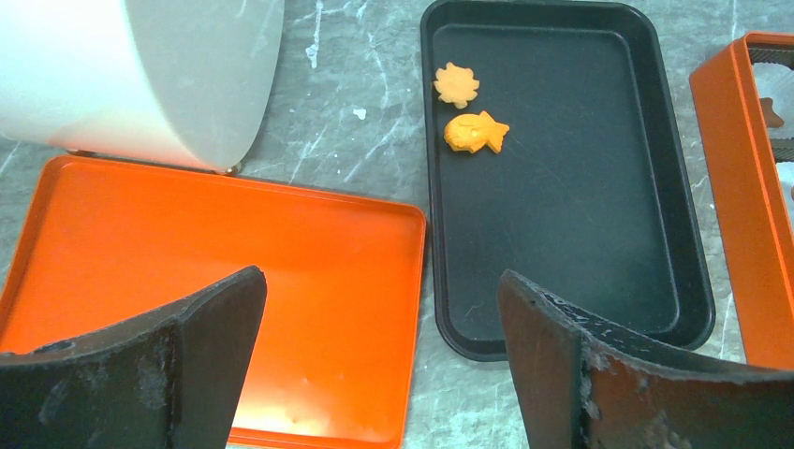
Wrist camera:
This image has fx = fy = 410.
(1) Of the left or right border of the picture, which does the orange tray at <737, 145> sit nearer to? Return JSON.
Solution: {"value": "right"}
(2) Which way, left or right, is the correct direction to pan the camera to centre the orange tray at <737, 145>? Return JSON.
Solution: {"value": "right"}
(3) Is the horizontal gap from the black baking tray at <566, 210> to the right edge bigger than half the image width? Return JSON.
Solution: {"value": "no"}
